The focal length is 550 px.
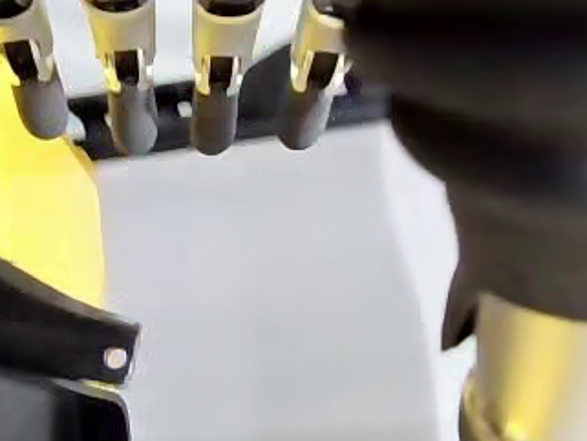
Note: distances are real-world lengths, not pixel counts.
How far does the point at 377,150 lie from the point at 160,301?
0.263 m

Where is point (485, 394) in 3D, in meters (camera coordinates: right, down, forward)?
(0.042, 0.039, 0.128)

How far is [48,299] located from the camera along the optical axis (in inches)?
5.77

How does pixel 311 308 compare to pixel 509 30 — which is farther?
pixel 311 308

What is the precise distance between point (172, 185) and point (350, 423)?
0.275 metres

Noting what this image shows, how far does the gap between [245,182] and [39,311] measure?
402 mm

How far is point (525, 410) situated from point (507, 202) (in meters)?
0.062

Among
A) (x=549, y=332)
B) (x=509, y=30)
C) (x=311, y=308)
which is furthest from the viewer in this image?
(x=311, y=308)

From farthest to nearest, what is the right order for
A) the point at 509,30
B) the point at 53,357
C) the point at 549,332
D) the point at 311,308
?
the point at 311,308, the point at 53,357, the point at 549,332, the point at 509,30

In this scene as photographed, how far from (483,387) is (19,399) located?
0.477 feet

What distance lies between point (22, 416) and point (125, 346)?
1.72 inches

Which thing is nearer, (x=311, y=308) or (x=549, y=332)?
(x=549, y=332)

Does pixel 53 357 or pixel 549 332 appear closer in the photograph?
pixel 549 332

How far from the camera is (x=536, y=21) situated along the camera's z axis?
0.056 m

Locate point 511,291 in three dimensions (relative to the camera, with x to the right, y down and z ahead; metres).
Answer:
(0.036, 0.012, 0.098)

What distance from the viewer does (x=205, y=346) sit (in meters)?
0.485

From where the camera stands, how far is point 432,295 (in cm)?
54.0

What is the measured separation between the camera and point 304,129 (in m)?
0.202

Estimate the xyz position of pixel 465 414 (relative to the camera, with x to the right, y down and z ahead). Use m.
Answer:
(0.044, 0.050, 0.147)

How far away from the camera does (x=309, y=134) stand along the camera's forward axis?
21.2cm

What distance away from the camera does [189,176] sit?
53.8cm

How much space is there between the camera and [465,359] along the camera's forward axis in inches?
20.66

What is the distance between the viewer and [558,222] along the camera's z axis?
0.265 ft
